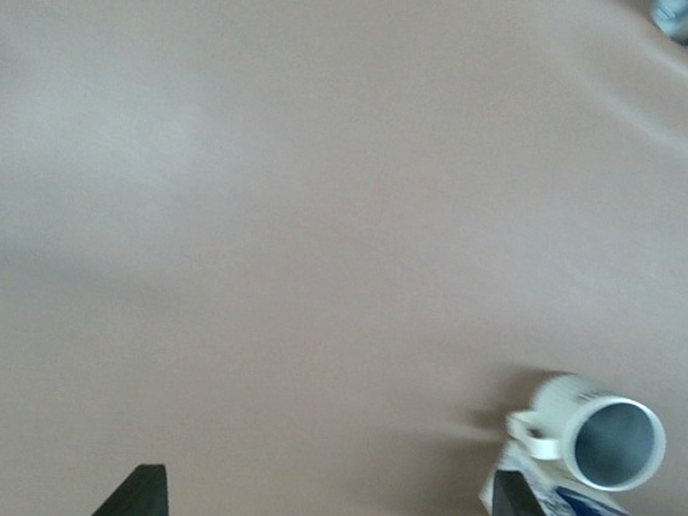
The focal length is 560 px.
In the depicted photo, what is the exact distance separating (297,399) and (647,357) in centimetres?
35.8

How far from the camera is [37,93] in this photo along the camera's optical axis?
53.1cm

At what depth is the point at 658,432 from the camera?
0.450 meters

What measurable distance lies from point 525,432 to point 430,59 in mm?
360

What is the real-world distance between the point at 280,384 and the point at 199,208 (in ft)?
0.615

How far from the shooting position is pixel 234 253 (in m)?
0.538

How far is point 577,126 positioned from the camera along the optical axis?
1.757 ft

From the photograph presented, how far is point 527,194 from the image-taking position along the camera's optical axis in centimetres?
53.8

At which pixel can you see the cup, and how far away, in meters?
(604,435), 0.517 meters

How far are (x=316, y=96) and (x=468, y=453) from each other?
1.261 ft

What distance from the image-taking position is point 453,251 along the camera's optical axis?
0.540 metres

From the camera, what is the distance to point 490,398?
0.545 metres

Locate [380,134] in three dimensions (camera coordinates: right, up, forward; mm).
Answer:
(35, 117, 534)

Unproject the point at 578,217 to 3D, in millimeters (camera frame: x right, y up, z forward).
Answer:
(232, 40, 539)

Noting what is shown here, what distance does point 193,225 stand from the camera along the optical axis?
0.537m
